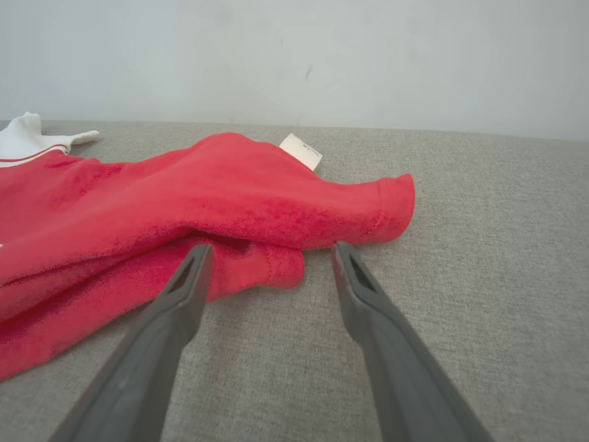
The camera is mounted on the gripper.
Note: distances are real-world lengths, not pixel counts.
What is the Euclidean distance between pixel <339, 177> and pixel <327, 377>?
=> 0.150 meters
How far does pixel <327, 377> lie from the point of view of this shot?
=> 0.129 meters
Say the depth of pixel <255, 182>.
=> 0.158 meters
